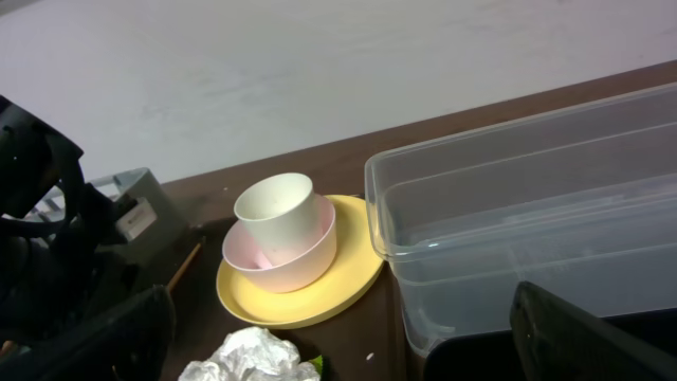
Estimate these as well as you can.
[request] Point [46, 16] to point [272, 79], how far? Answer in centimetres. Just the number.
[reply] 38
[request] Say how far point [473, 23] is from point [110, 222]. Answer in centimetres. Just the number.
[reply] 54
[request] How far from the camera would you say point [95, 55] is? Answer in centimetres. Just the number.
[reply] 58
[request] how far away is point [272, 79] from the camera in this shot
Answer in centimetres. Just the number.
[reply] 58
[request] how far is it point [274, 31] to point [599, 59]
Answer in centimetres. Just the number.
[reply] 51
